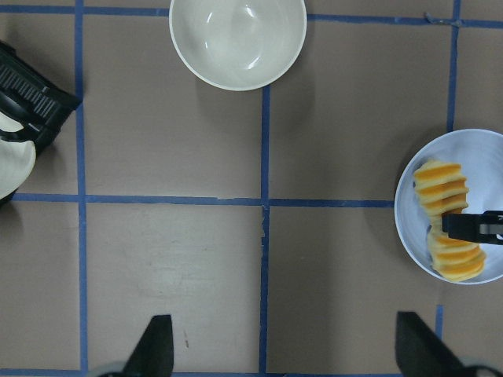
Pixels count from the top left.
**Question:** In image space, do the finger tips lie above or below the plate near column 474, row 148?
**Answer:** Below.

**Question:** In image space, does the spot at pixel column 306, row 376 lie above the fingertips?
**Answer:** No.

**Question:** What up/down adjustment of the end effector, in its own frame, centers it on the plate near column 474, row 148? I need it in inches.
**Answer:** Up by 3.0 inches.

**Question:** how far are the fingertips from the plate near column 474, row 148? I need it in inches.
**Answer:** Approximately 17.3 inches.

